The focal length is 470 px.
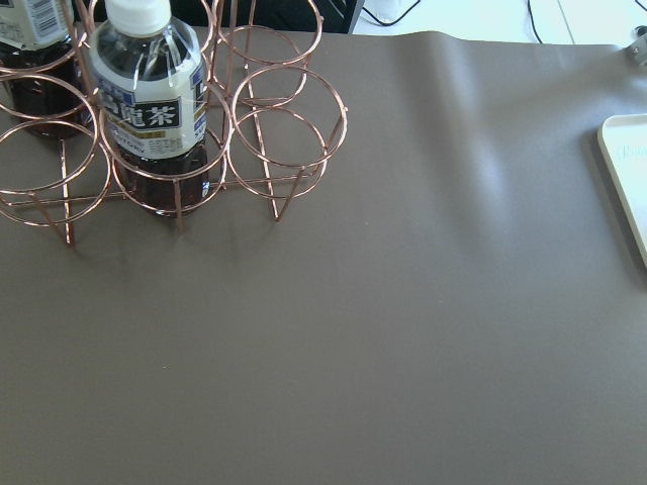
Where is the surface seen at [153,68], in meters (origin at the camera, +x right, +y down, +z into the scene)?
(-0.092, -0.096, 0.254)

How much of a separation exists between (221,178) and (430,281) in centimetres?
21.8

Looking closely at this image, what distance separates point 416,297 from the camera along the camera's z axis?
444 millimetres

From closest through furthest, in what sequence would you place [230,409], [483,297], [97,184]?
[230,409]
[97,184]
[483,297]

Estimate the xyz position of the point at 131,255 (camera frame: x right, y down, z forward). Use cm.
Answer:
(-16.2, 0.8, 39.8)

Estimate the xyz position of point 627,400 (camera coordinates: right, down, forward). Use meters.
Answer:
(0.298, 0.153, 0.460)

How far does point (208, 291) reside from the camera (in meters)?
0.403

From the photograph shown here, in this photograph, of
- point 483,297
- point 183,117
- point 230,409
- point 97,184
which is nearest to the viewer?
point 183,117

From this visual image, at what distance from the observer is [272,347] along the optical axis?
401mm

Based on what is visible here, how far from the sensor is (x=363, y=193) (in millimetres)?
466

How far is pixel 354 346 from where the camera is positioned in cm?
41.7

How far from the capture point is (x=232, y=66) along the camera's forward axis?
45.1 cm

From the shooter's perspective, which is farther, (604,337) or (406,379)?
(604,337)

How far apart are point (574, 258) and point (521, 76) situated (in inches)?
8.92

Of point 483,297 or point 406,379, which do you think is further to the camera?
point 483,297

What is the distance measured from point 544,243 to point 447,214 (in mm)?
111

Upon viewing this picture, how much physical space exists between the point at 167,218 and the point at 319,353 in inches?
7.01

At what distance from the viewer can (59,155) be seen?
0.410m

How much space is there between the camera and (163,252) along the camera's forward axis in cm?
40.4

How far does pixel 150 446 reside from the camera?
35.7cm

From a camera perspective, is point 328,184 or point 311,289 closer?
point 311,289

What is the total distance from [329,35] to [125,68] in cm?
31.6

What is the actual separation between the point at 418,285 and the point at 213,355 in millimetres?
197
